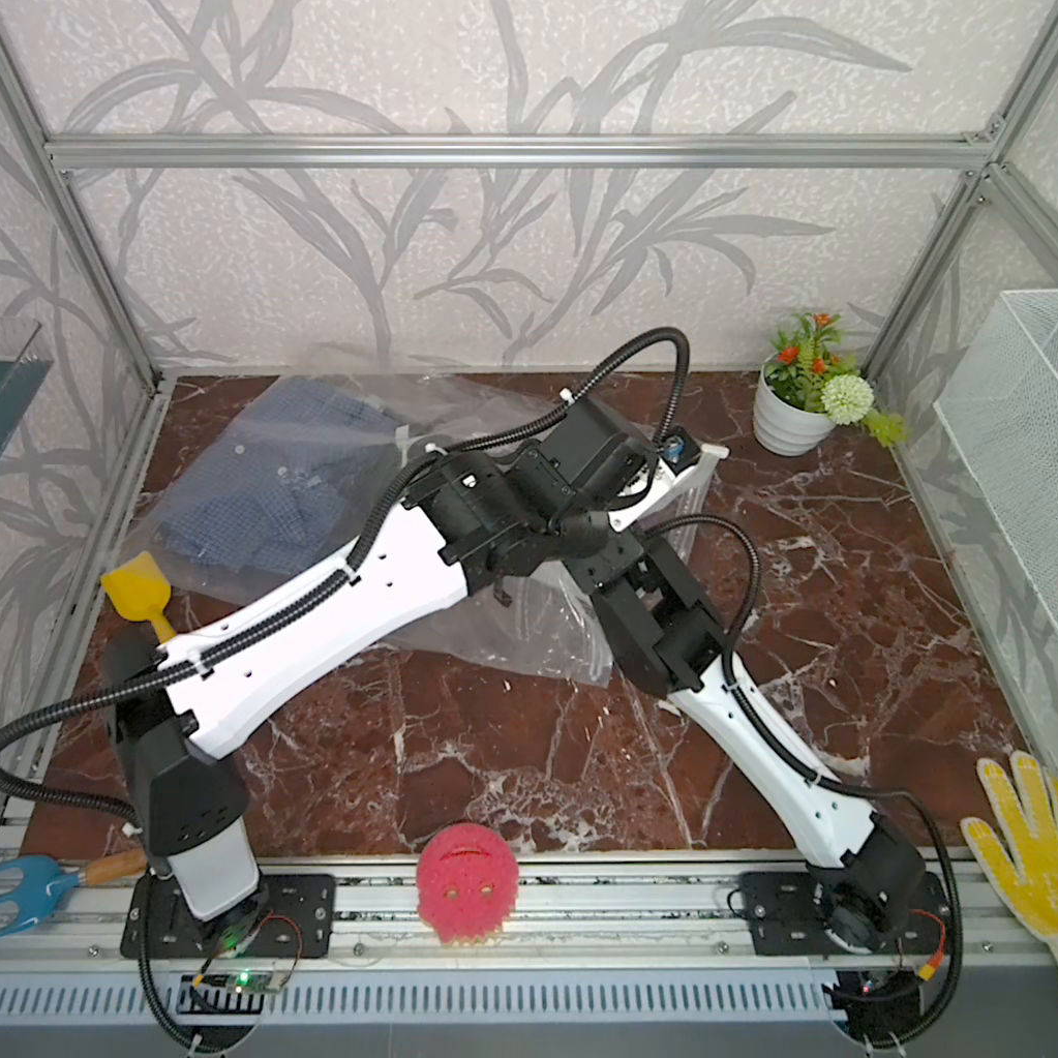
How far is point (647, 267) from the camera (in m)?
1.13
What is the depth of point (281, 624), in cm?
44.1
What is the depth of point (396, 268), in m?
1.12
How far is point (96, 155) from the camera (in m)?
0.95
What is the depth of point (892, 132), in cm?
96.5
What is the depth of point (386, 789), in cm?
83.0
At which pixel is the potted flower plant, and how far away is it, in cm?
(808, 387), 102.6 cm
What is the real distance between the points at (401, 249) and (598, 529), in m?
0.65
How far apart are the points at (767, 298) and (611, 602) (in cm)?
69.4
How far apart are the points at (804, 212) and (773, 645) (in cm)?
58.9
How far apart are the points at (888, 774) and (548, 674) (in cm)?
43.0
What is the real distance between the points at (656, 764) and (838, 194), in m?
0.78
